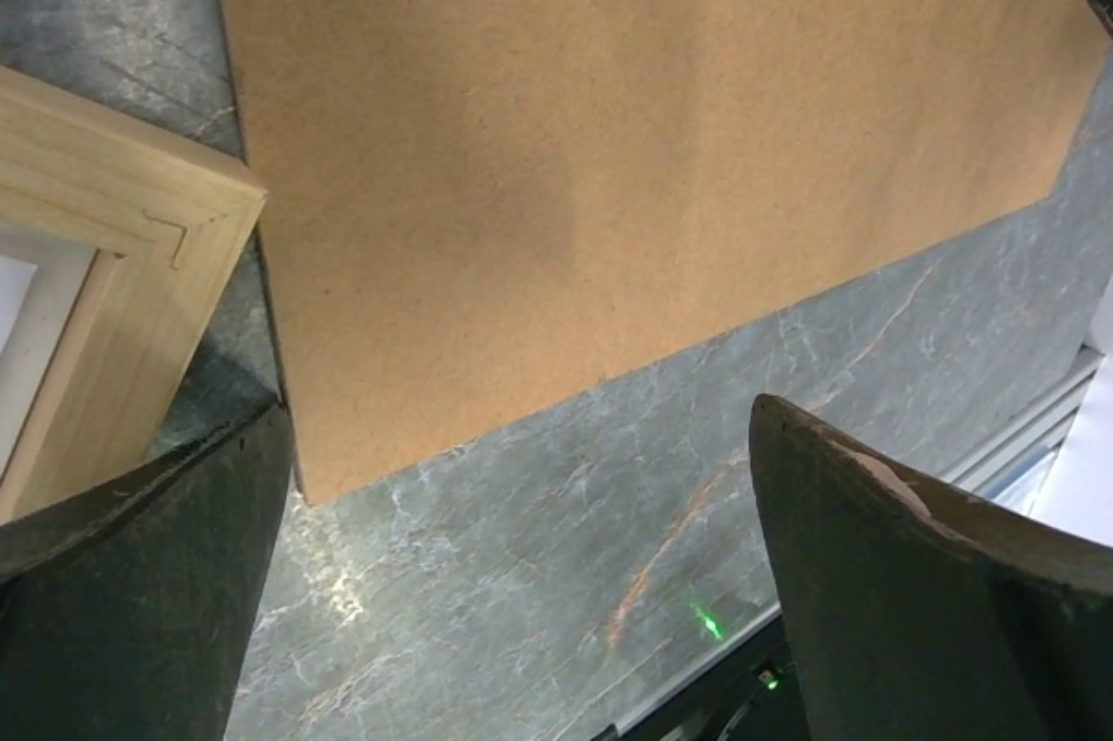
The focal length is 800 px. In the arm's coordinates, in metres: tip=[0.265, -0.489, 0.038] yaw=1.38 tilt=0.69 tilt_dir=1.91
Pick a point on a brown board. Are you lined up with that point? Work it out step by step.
Brown board: pixel (640, 93)
Spot straight below the gripper: (443, 353)
Gap right in the picture ≈ 0.049 m
Gap up in the picture ≈ 0.046 m
Picture right, in the arm's axes = (cos(yaw), sin(yaw)) = (cos(1.38), sin(1.38)) = (0.190, 0.982)
Picture up, in the arm's axes = (-sin(yaw), cos(yaw)) = (-0.982, 0.190)
Move = gap right × picture right + gap up × picture up = 0.049 × (0.190, 0.982) + 0.046 × (-0.982, 0.190) = (-0.036, 0.057) m
Goal = tip + move = (0.265, -0.489) + (-0.036, 0.057) = (0.229, -0.432) m
Length of the move = √((-0.036)² + 0.057²) = 0.067 m
Lined up (within 0.02 m)? 0.067 ≥ 0.02, so no
